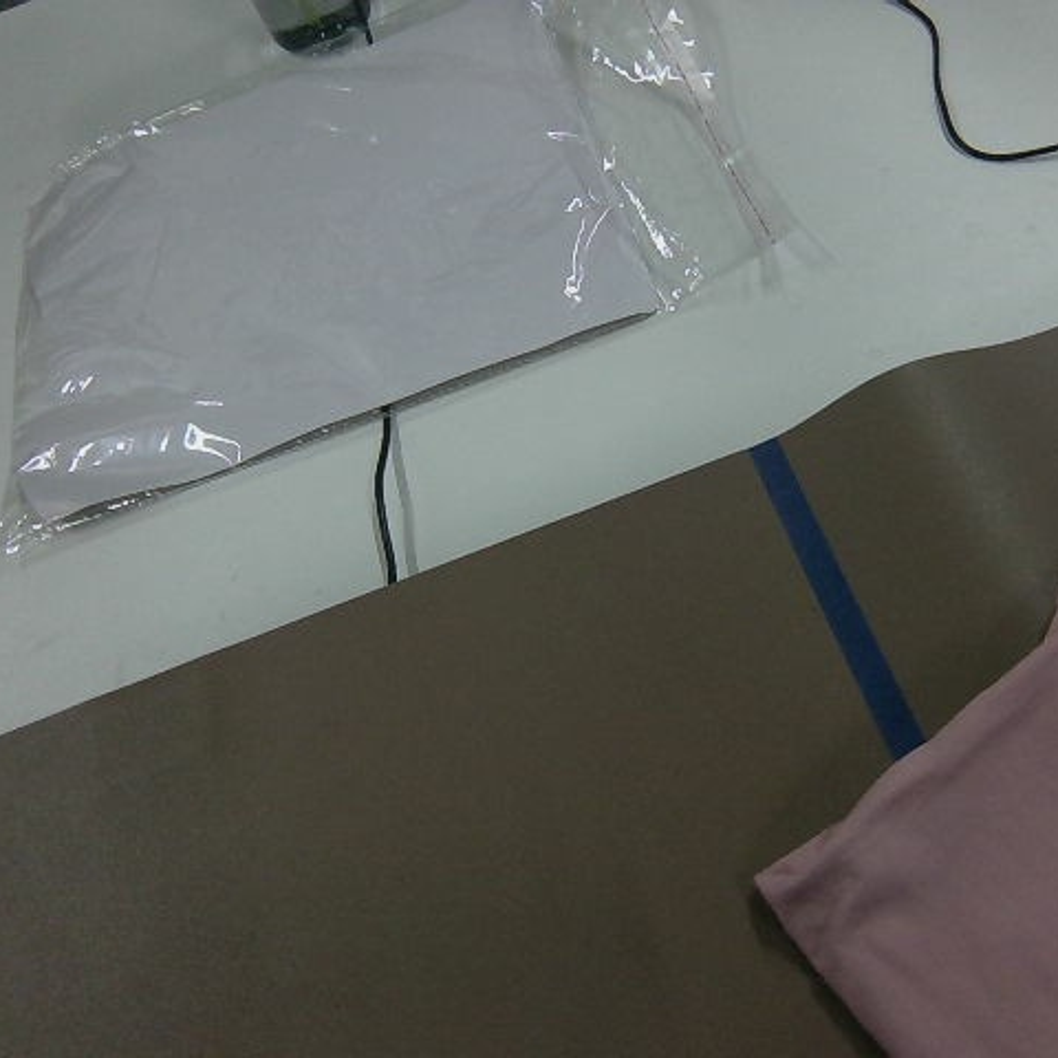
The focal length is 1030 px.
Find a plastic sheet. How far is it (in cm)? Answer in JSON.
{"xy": [265, 265], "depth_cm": 56.4}
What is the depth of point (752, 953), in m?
0.258
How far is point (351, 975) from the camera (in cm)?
27.3
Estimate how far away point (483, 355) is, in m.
0.510
